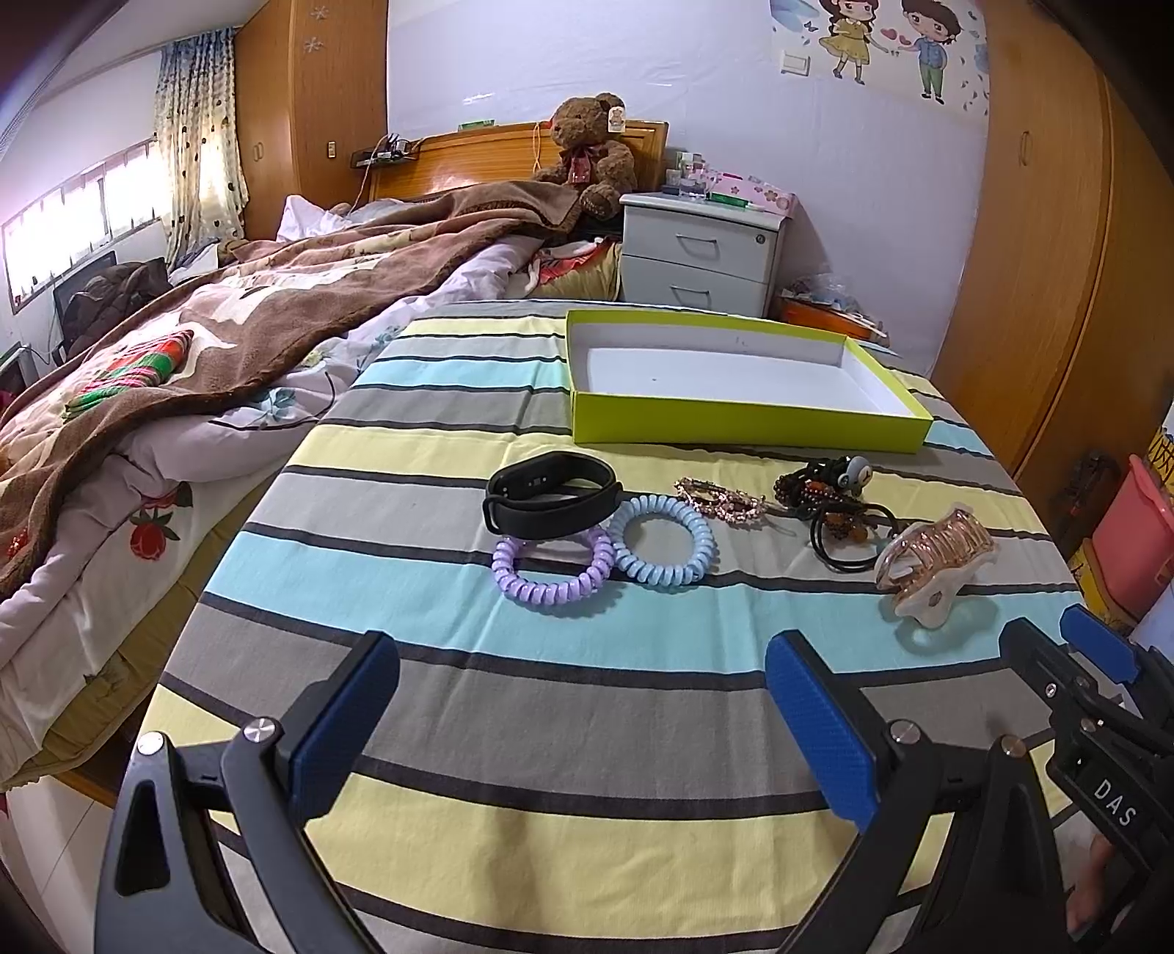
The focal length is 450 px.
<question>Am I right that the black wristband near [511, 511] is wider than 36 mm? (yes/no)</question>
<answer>Yes</answer>
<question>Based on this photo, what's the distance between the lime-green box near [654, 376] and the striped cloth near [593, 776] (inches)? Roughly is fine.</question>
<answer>11 in</answer>
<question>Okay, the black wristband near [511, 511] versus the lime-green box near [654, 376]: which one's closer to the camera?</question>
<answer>The black wristband</answer>
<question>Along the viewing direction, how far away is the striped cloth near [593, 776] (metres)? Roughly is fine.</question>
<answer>0.13 m</answer>
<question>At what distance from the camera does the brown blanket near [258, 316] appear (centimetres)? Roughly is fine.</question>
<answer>59 cm</answer>
